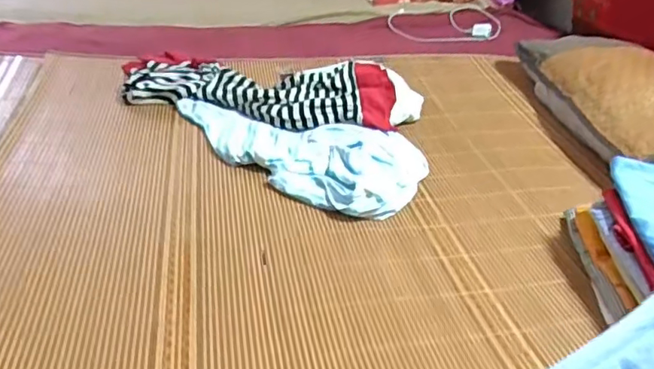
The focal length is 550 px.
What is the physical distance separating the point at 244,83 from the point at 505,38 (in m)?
0.809

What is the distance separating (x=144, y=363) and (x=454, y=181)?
565 mm

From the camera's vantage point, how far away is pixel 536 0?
5.695ft

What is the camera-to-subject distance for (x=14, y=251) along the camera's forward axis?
652 millimetres

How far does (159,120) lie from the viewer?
0.960 meters

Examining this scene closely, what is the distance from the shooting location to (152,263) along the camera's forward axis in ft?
2.182

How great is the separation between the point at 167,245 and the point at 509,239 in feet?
1.540

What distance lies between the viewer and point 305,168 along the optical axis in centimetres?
84.5

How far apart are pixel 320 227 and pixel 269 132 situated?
26.7 cm

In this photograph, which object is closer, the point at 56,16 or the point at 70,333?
the point at 70,333

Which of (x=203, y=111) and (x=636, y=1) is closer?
(x=203, y=111)

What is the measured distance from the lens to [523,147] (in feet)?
3.325

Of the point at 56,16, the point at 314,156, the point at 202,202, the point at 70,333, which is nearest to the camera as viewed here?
the point at 70,333

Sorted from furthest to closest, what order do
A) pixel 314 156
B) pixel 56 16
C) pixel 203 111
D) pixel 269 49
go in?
1. pixel 56 16
2. pixel 269 49
3. pixel 203 111
4. pixel 314 156

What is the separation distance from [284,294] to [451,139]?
525mm

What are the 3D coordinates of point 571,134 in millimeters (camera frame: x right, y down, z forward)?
(479, -98, 1054)

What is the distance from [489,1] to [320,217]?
4.062 ft

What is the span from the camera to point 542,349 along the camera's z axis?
59.8 centimetres

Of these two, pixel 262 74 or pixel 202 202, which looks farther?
pixel 262 74

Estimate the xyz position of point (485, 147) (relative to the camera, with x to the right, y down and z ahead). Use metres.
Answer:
(0.296, -0.070, 1.012)

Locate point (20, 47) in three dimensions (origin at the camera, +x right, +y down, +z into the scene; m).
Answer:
(-0.615, -0.276, 1.105)

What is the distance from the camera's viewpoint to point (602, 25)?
1.424 m

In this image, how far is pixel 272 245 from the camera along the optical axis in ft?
2.327
